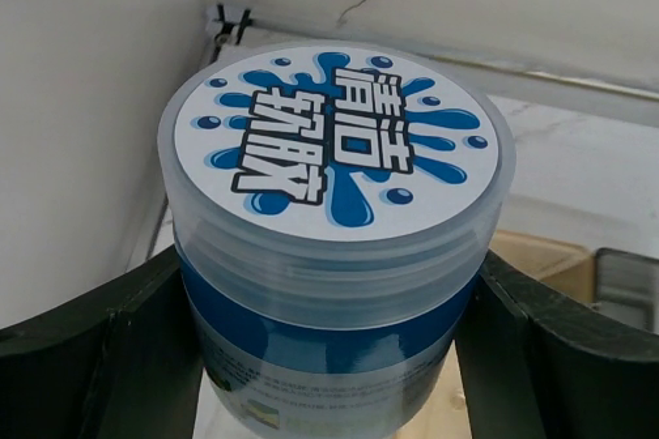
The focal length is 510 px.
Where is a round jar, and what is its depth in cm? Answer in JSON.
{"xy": [337, 177], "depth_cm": 8.2}
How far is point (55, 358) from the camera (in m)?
0.065
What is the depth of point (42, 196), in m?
0.246
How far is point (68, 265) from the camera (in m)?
0.277
